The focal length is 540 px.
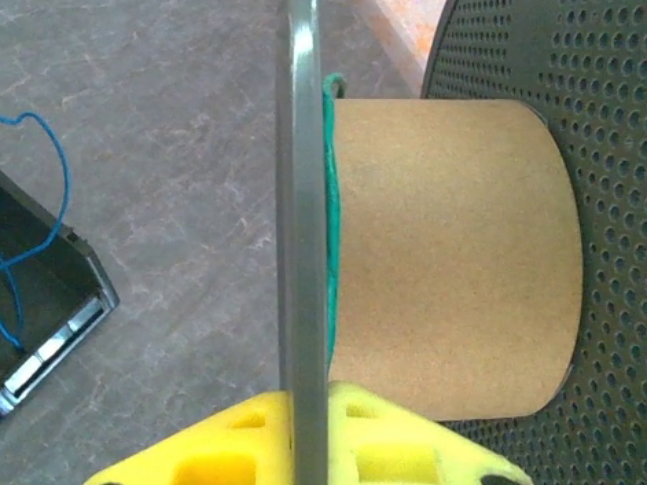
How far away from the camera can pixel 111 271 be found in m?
0.490

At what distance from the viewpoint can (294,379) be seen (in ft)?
0.182

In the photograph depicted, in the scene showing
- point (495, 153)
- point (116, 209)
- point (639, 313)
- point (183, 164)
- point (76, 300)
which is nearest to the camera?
point (639, 313)

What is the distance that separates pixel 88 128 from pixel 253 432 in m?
0.528

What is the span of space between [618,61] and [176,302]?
46.2 centimetres

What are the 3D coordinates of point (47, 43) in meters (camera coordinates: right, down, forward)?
(-0.289, -0.209, 0.545)

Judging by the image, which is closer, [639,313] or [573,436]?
[639,313]

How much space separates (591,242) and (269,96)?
1.949ft

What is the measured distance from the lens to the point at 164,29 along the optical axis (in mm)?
624

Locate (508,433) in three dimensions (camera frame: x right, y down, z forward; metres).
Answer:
(0.049, 0.050, 0.146)

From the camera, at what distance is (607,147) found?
10.1cm

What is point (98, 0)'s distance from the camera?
594 mm

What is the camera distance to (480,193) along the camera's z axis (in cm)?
11.3

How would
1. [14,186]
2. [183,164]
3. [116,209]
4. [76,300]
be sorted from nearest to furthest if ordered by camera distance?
[14,186] < [76,300] < [116,209] < [183,164]

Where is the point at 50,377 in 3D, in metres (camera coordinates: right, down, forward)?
(-0.221, 0.108, 0.435)

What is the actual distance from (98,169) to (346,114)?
1.503ft

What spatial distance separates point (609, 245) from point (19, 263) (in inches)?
18.46

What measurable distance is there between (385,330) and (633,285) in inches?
1.80

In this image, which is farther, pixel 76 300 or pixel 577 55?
pixel 76 300

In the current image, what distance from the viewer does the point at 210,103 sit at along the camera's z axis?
2.016ft

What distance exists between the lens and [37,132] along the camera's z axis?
50.5cm

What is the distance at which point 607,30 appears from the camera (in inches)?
3.95

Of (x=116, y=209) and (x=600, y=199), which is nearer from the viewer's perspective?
(x=600, y=199)
